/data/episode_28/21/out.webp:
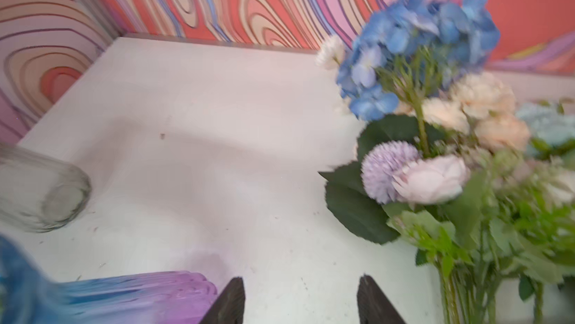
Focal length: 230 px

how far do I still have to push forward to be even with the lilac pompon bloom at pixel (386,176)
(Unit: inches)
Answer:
5.3 in
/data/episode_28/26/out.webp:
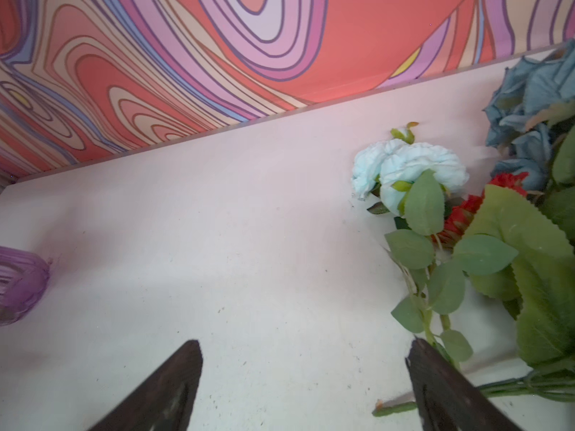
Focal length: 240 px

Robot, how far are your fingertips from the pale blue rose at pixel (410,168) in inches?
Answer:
7.3 in
